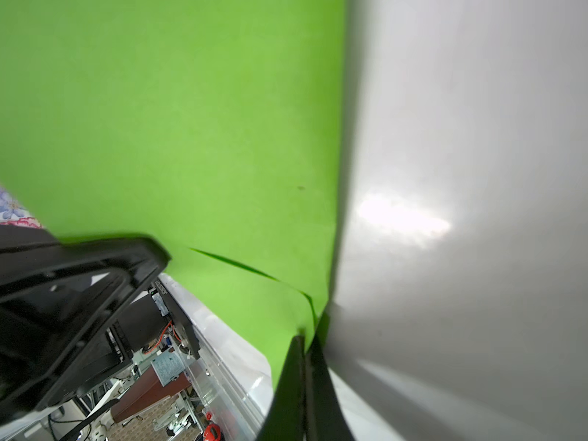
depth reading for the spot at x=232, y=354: 21.3 centimeters
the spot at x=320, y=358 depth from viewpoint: 8.1 centimeters
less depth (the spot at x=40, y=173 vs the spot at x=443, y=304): the spot at x=443, y=304
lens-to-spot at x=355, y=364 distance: 8.2 centimeters
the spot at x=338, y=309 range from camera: 7.7 centimeters
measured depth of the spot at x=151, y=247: 9.8 centimeters
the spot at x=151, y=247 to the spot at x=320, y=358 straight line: 7.3 centimeters
